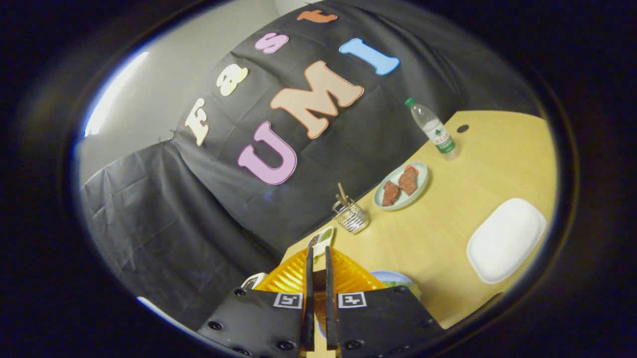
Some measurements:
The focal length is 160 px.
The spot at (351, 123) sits 28.5 in from the camera.
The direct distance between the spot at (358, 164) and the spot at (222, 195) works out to 33.9 in.
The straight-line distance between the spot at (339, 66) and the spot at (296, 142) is 21.1 in.
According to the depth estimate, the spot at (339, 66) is 24.3 in from the camera.
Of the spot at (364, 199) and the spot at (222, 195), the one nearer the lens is the spot at (364, 199).
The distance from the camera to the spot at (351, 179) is 32.4 in.
